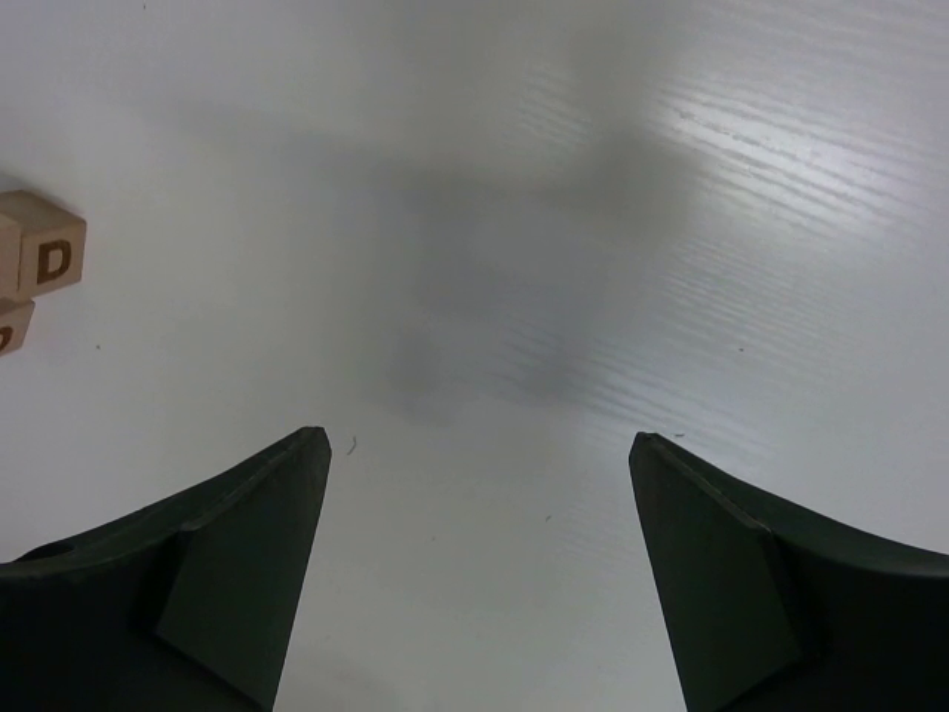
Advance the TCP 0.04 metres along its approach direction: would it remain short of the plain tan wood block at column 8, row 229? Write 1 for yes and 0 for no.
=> 1
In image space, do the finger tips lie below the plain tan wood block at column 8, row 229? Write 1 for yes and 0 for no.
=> 1.
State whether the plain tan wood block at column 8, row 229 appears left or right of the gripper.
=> Left.
